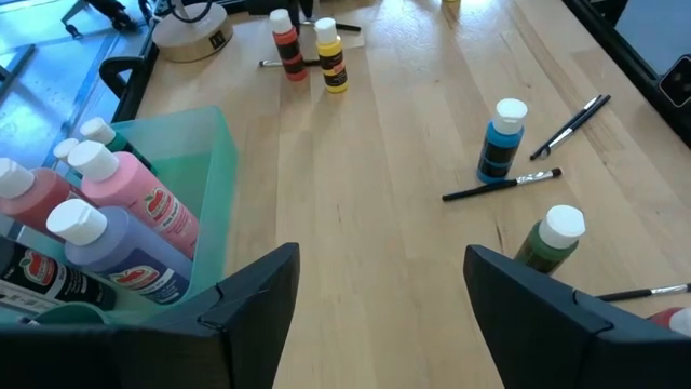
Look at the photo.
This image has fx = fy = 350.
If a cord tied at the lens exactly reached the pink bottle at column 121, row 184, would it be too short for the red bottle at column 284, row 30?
yes

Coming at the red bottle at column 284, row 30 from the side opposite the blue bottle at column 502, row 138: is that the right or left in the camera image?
left

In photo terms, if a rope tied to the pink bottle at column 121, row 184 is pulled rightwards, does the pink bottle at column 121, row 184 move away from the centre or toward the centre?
toward the centre

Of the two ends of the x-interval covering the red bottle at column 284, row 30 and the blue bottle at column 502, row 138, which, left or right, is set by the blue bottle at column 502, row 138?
right

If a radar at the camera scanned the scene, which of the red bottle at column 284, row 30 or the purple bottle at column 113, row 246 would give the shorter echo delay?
the purple bottle

